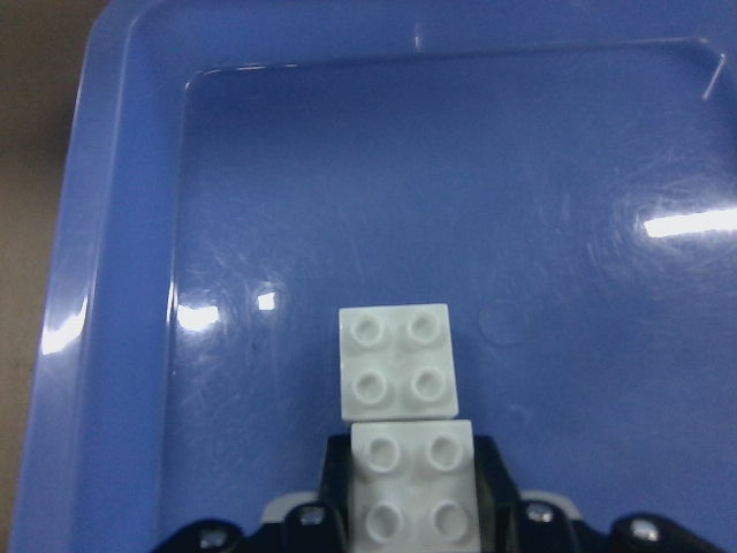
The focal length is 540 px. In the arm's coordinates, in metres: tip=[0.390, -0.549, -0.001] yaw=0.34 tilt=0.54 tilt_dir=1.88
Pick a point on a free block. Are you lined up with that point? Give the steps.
Free block: pixel (397, 361)
Spot straight below the gripper: (410, 469)
Gap right in the image ~ -0.004 m
Gap up in the image ~ 0.027 m
Image right, in the arm's axes = (cos(yaw), sin(yaw)) = (cos(0.34), sin(0.34)) = (0.943, 0.333)
Image up, in the arm's axes = (-sin(yaw), cos(yaw)) = (-0.333, 0.943)
Move = gap right * image right + gap up * image up = -0.004 * (0.943, 0.333) + 0.027 * (-0.333, 0.943) = (-0.013, 0.024) m
Target = tip + move = (0.390, -0.549) + (-0.013, 0.024) = (0.377, -0.525) m
Length of the move = sqrt((-0.013)**2 + 0.024**2) = 0.027 m
Lined up (within 0.02 m)? 0.027 >= 0.02, so no
